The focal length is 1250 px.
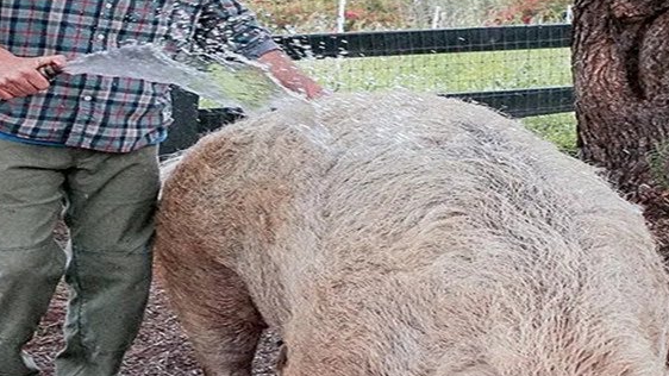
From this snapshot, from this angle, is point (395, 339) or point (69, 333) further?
point (69, 333)

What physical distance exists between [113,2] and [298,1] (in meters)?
5.23

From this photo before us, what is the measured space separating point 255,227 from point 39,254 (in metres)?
0.87

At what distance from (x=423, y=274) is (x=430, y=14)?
6272 millimetres

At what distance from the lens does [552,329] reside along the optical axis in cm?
289

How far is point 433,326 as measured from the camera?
3038mm

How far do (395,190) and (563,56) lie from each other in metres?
6.76

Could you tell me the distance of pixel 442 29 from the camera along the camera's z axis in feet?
30.0

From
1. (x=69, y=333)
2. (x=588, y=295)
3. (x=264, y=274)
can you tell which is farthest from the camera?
(x=69, y=333)

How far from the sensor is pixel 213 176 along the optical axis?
4.19m

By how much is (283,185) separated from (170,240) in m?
0.72

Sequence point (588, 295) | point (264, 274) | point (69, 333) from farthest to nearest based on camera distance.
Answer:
point (69, 333), point (264, 274), point (588, 295)

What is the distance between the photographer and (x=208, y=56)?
14.5ft

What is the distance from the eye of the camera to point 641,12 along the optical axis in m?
4.81

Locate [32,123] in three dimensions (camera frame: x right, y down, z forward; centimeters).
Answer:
(-100, -21, 415)

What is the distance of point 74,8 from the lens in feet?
13.6

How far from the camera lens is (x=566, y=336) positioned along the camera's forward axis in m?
2.87

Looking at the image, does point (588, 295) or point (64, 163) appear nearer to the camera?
point (588, 295)

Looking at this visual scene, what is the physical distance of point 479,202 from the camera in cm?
329

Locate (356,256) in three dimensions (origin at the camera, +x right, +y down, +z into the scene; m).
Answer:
(0.06, 0.18, 3.36)

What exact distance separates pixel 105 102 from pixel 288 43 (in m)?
3.37

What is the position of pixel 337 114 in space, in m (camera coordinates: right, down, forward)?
(0.01, -0.23, 3.98)
